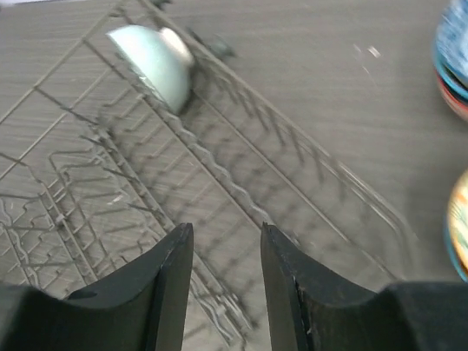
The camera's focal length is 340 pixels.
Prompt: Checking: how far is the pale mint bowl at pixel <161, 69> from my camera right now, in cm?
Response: 35.0 centimeters.

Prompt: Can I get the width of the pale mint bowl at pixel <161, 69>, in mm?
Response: It's about 45 millimeters across.

